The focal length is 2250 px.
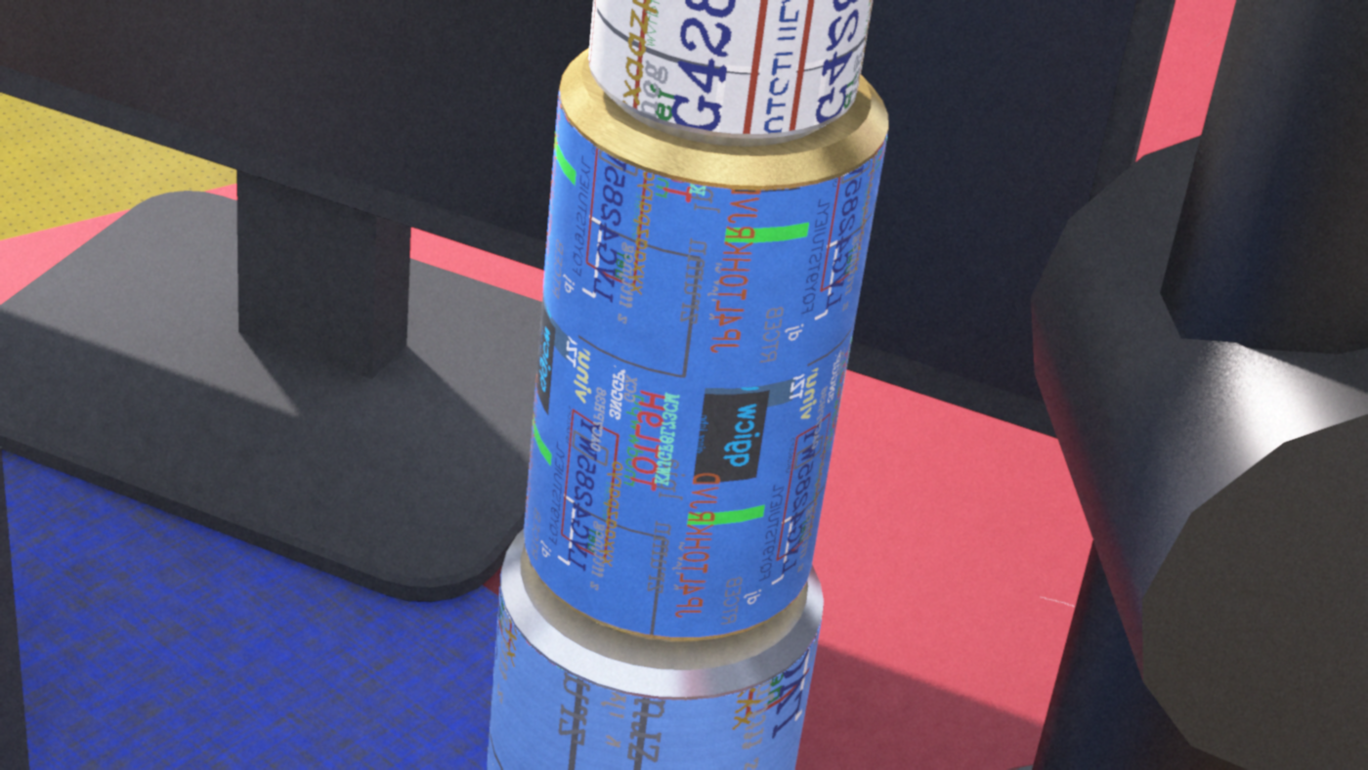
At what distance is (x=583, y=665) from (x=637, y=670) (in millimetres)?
12

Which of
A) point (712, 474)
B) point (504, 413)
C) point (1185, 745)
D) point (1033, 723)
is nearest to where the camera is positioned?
point (712, 474)

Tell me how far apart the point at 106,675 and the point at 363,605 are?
0.083 m

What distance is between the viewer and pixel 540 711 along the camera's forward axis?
50.1cm

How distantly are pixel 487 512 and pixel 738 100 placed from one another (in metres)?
0.345

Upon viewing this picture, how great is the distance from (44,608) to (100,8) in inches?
7.90

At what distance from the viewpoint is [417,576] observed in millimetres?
709

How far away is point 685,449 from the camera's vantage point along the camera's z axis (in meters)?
0.458

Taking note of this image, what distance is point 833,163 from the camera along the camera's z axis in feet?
1.410

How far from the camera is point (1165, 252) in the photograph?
48.6 cm

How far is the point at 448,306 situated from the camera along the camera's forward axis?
32.95 inches

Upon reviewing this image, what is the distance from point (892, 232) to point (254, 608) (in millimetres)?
231

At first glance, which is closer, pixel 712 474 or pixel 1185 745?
pixel 712 474

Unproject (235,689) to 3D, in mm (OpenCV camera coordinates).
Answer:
(-135, 91, 674)

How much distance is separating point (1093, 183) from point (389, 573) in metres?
0.251

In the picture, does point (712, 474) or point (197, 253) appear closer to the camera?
point (712, 474)

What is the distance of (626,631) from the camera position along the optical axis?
48.7 centimetres

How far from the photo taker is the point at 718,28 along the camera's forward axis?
40.8cm

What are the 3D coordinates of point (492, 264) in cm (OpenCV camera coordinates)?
(-7.5, -4.7, 88.5)

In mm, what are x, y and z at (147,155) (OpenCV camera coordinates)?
(-649, -277, 2720)

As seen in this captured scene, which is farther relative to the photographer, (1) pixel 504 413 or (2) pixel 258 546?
(1) pixel 504 413

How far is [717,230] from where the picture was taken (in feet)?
1.404

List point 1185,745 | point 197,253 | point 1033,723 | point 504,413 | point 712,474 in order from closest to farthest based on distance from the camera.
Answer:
point 712,474 → point 1185,745 → point 1033,723 → point 504,413 → point 197,253
